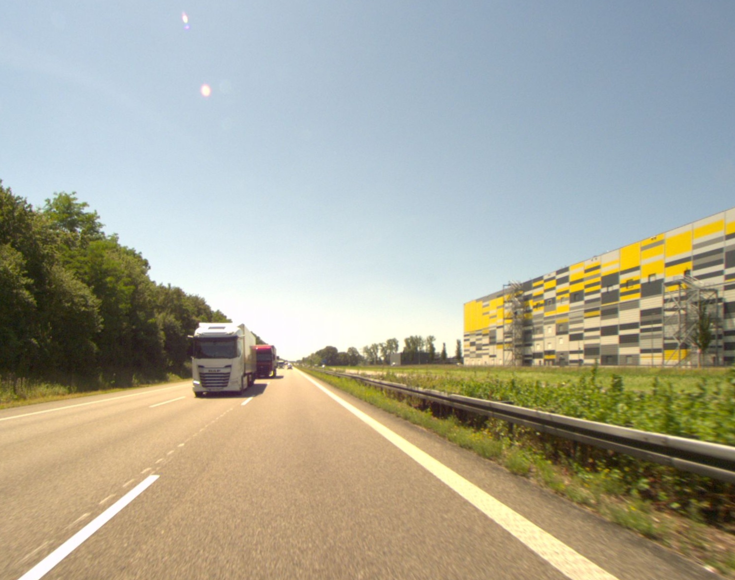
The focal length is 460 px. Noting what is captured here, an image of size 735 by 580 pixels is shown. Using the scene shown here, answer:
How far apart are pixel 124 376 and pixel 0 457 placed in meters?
35.1

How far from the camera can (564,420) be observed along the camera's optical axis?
265 inches

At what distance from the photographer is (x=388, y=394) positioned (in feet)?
65.2

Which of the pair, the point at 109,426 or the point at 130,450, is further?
the point at 109,426

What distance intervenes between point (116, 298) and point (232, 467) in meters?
41.1

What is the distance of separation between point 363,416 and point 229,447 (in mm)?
5584

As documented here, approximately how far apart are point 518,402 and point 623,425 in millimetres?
2300

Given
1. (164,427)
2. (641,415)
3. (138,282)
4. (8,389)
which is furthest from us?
(138,282)

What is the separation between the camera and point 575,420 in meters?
6.17

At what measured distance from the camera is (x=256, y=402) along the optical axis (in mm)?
19094

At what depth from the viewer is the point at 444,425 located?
34.2 ft

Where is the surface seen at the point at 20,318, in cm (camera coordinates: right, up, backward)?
(-2344, -169, -2727)

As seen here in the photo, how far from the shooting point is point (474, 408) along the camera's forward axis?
29.8 ft

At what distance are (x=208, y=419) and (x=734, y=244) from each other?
106 metres

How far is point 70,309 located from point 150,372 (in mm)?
20067

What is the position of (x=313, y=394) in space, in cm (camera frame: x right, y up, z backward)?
(-290, -538, -2284)

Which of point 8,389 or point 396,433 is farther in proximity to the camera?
point 8,389

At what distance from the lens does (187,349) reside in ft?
225

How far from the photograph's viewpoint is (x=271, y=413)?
568 inches

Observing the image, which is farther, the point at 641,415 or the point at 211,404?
the point at 211,404

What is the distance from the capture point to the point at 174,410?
1568 cm

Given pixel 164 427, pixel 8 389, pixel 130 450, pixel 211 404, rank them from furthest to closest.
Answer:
pixel 8 389, pixel 211 404, pixel 164 427, pixel 130 450

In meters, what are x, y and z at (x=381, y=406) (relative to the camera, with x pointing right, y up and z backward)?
(0.36, -3.88, -15.01)
